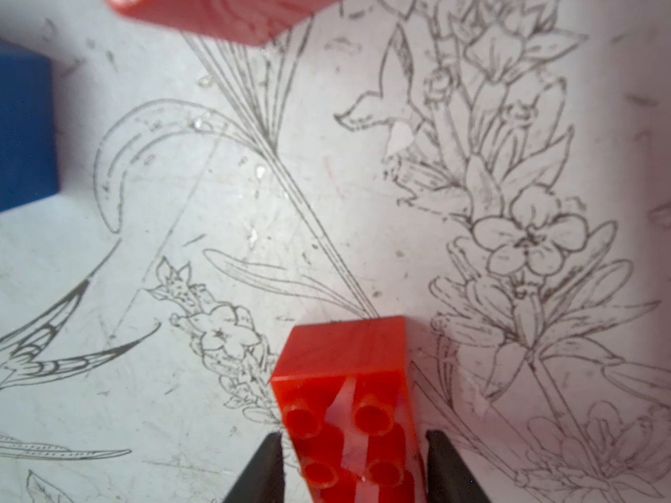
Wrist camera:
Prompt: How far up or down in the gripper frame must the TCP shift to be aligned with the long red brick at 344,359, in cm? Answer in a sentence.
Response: I'd say 3.2 centimetres up.

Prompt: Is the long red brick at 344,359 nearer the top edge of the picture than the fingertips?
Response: Yes.

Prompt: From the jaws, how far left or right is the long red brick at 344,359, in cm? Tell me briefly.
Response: Should be 0.3 centimetres to the left.

